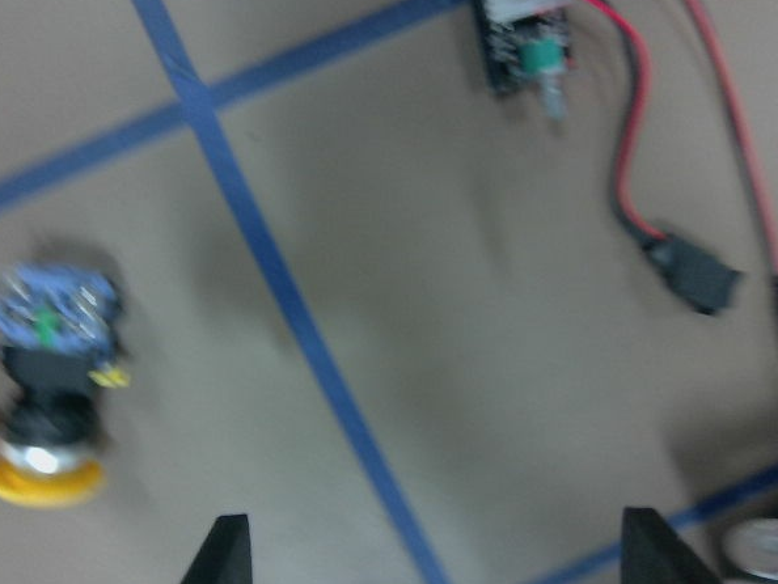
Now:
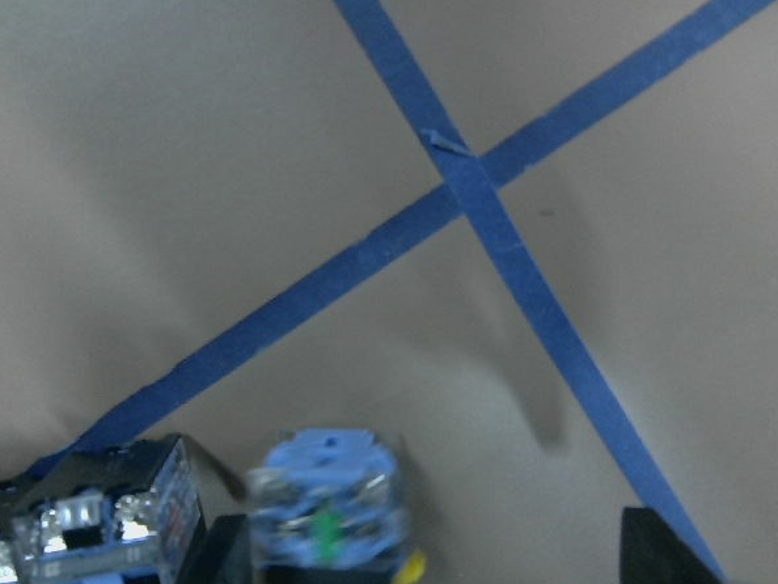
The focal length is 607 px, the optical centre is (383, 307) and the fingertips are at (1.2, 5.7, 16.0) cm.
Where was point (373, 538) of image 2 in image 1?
[83, 335]
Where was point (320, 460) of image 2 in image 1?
[52, 272]
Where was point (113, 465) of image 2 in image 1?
out of view
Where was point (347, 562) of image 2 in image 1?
[62, 350]
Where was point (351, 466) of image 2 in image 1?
[75, 282]
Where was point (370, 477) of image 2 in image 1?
[86, 291]
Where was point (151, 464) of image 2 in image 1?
out of view
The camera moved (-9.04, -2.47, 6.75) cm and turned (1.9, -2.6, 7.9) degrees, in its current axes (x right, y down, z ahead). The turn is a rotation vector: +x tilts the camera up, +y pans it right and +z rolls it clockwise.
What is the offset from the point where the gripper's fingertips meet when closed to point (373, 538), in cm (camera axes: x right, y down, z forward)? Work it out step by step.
In image 1: (83, 335)
Lens distortion: small
With the camera's turn undone = (83, 335) rotated by (-1.9, 2.6, -7.9) degrees = (123, 393)
Parallax in x = 123 - 373 = -250 px
Pixels from centre = 123 - 383 = -260 px
Depth = (focal length * move right - pixels from centre * move ahead) / parallax = (607 * (-9.04) - (-260) * 6.75) / (-250) = (-5487.28 - (-1755)) / (-250) = -3732.28 / (-250) = 14.9 cm
Right of the camera = (x - centre x) * depth / focal length = (373 - 383) * 14.9 / 607 = -0.2 cm
Down from the camera = (y - centre y) * depth / focal length = (538 - 307) * 14.9 / 607 = 5.7 cm
From the fingertips = (right, down, depth) - fingertips = (-0.2, 5.7, 14.9) - (1.2, 5.7, 16.0) = (-1.4, 0.0, -1.1) cm
Between the fingers? yes
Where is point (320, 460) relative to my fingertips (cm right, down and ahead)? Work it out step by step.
In image 1: (52, 272)
Lens distortion: small
With the camera's turn undone = (52, 272) rotated by (-1.9, 2.6, -7.9) degrees = (87, 336)
Parallax in x = 87 - 320 = -233 px
Pixels from centre = 87 - 383 = -296 px
Depth = (focal length * move right - pixels from centre * move ahead) / parallax = (607 * (-9.04) - (-296) * 6.75) / (-233) = (-5487.28 - (-1998)) / (-233) = -3489.28 / (-233) = 15.0 cm
Right of the camera = (x - centre x) * depth / focal length = (320 - 383) * 15.0 / 607 = -1.6 cm
Down from the camera = (y - centre y) * depth / focal length = (460 - 307) * 15.0 / 607 = 3.8 cm
From the fingertips = (right, down, depth) - fingertips = (-1.6, 3.8, 15.0) - (1.2, 5.7, 16.0) = (-2.8, -1.9, -1.0) cm
Between the fingers? no
